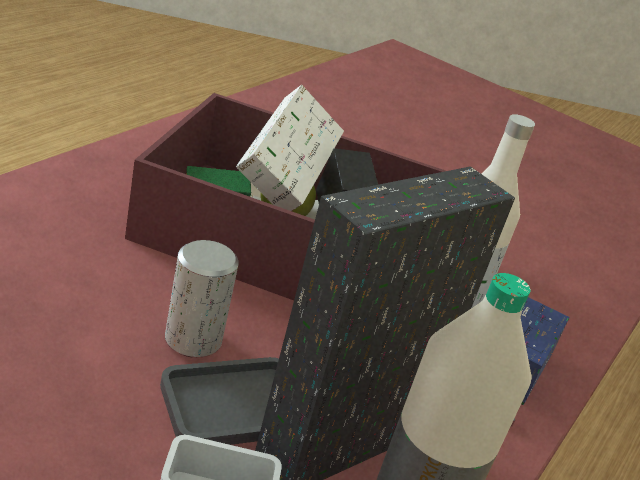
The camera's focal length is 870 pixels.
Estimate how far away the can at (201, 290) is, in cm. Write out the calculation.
True span ≈ 13.3 cm
Edge pixels: (188, 356), (211, 241)
Apparent span = √((211 − 188)² + (356 − 241)²) = 117 px
Distance from the camera = focal length × true span ÷ apparent span = 870 × 13.3 ÷ 117 = 98.9 cm
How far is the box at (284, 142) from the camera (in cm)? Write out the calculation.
True span ≈ 9.3 cm
Edge pixels: (264, 128), (321, 168)
Apparent span = √((321 − 264)² + (168 − 128)²) = 70 px
Distance from the camera = focal length × true span ÷ apparent span = 870 × 9.3 ÷ 70 = 115.6 cm
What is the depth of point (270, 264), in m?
1.099
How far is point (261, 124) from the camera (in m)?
1.295
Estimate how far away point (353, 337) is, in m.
0.758
